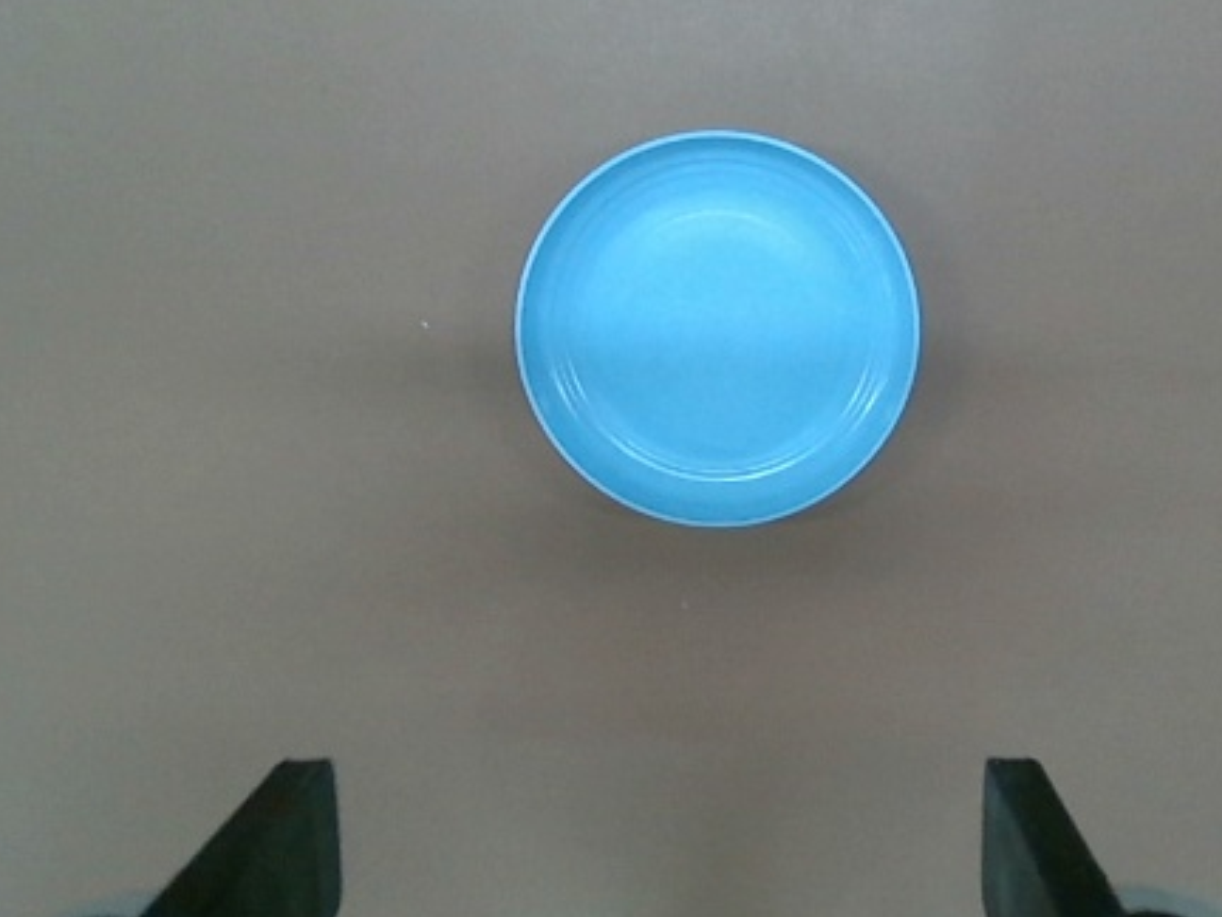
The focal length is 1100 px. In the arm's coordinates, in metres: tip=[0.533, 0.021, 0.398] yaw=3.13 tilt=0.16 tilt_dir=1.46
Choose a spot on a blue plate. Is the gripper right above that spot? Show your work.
Blue plate: pixel (719, 326)
Spot straight below the gripper: (724, 293)
Error right in the image ≈ -0.003 m
Error up in the image ≈ -0.017 m
Image right, in the arm's axes = (cos(yaw), sin(yaw)) = (cos(3.13), sin(3.13)) = (-1.000, 0.012)
Image up, in the arm's axes = (-sin(yaw), cos(yaw)) = (-0.012, -1.000)
Move = error right × image right + error up × image up = -0.003 × (-1.000, 0.012) + (-0.017) × (-0.012, -1.000) = (0.003, 0.017) m
New position = tip + move = (0.533, 0.021) + (0.003, 0.017) = (0.536, 0.038) m
Length of the move = √(0.003² + 0.017²) = 0.017 m
Lined up (within 0.02 m)? 0.017 < 0.02, so yes
